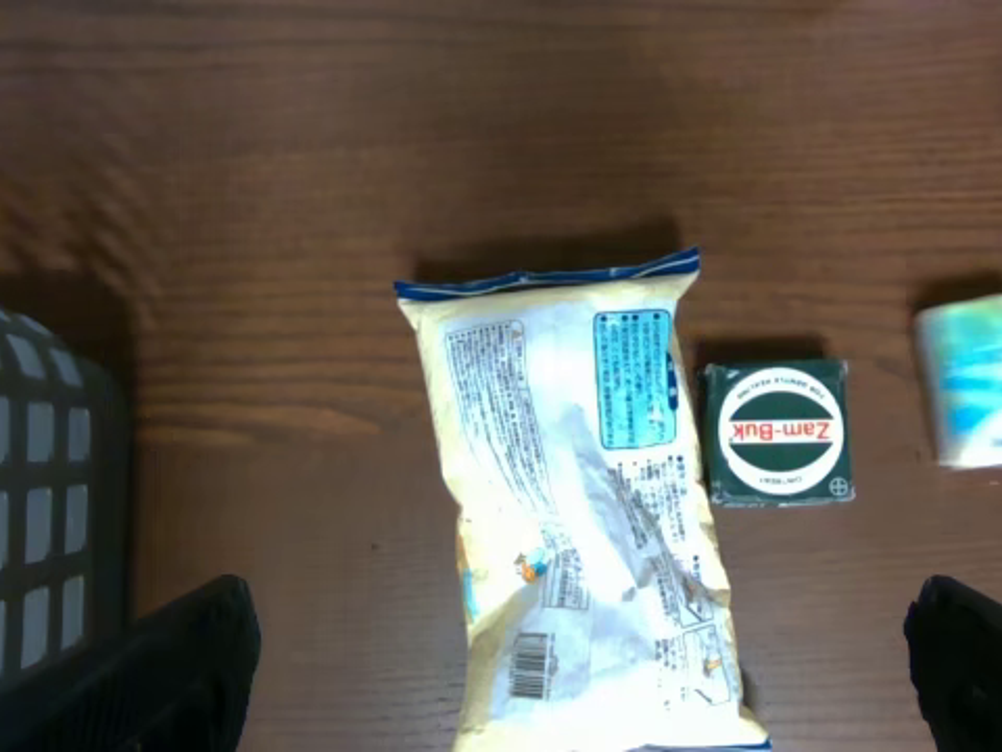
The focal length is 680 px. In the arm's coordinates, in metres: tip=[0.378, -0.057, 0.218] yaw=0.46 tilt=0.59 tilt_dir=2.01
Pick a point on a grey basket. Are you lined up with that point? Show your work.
Grey basket: at (17, 431)
Going straight down, the gripper lands at: (566, 519)
Error right in the picture ≈ -0.193 m
Error up in the picture ≈ 0.031 m
Picture right, in the arm's axes = (cos(yaw), sin(yaw)) = (cos(0.46), sin(0.46)) = (0.896, 0.444)
Picture up, in the arm's axes = (-sin(yaw), cos(yaw)) = (-0.444, 0.896)
Move = error right × picture right + error up × picture up = -0.193 × (0.896, 0.444) + 0.031 × (-0.444, 0.896) = (-0.187, -0.058) m
Target = tip + move = (0.378, -0.057) + (-0.187, -0.058) = (0.191, -0.115) m
Distance to move = √((-0.187)² + (-0.058)²) = 0.196 m
Lined up (within 0.02 m)? 0.196 ≥ 0.02, so no
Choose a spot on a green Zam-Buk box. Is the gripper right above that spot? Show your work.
Green Zam-Buk box: at (777, 420)
Going straight down, the gripper lands at: (566, 519)
Error right in the picture ≈ 0.092 m
Error up in the picture ≈ 0.043 m
Picture right, in the arm's axes = (cos(yaw), sin(yaw)) = (cos(0.46), sin(0.46)) = (0.896, 0.444)
Picture up, in the arm's axes = (-sin(yaw), cos(yaw)) = (-0.444, 0.896)
Move = error right × picture right + error up × picture up = 0.092 × (0.896, 0.444) + 0.043 × (-0.444, 0.896) = (0.063, 0.079) m
Target = tip + move = (0.378, -0.057) + (0.063, 0.079) = (0.441, 0.022) m
Distance to move = √(0.063² + 0.079²) = 0.101 m
Lined up (within 0.02 m)? 0.101 ≥ 0.02, so no
